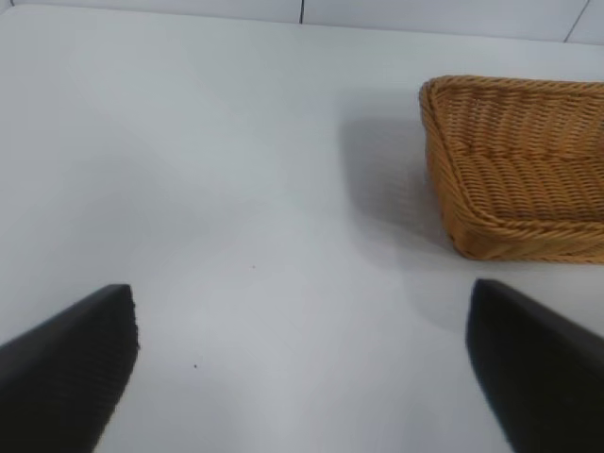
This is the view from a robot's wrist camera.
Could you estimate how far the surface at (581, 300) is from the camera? 43.9 cm.
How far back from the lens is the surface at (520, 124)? 51.1 cm.
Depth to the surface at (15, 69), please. 56.1 cm.
